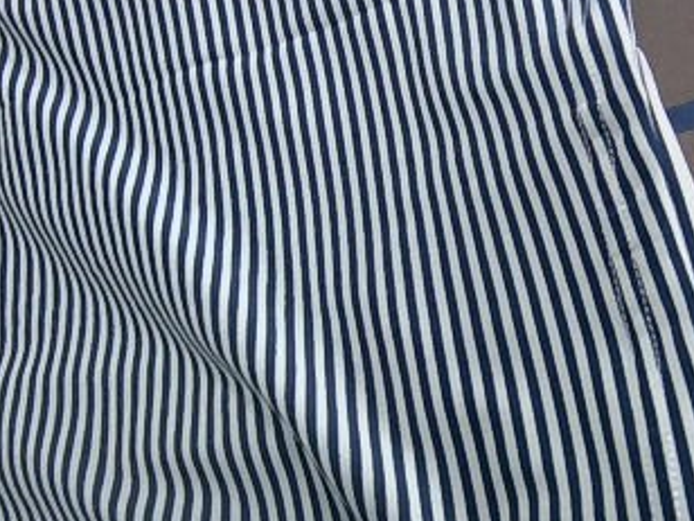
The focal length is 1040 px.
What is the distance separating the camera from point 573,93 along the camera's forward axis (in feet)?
1.05

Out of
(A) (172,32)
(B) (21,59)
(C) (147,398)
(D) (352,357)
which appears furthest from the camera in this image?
(B) (21,59)

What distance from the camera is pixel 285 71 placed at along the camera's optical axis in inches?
15.52

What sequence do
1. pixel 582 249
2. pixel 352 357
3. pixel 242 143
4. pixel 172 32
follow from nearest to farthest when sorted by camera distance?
1. pixel 582 249
2. pixel 352 357
3. pixel 242 143
4. pixel 172 32

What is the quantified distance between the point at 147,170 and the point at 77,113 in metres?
0.05

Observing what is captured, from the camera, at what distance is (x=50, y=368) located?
0.38m

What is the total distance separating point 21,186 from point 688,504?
0.29 meters

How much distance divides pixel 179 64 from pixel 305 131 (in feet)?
0.23

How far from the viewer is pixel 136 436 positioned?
0.35 metres

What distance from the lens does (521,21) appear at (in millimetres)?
344

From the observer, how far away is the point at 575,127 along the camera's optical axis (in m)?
0.32

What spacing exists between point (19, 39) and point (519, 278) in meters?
0.26

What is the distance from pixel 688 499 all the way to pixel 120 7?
0.995 feet

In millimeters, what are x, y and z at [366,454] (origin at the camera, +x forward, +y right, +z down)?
(299, 6, 56)

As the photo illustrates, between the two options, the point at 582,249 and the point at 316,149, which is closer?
the point at 582,249

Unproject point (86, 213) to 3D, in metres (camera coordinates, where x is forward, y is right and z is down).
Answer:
(0.392, -0.096, -0.017)

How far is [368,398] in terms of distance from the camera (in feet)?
1.04

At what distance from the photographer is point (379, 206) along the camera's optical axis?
1.141 ft

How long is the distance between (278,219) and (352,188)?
30mm

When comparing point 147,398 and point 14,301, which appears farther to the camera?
point 14,301

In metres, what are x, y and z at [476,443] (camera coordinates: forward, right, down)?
(0.295, 0.037, 0.052)

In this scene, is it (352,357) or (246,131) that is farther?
(246,131)

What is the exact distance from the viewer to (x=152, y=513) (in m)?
0.33
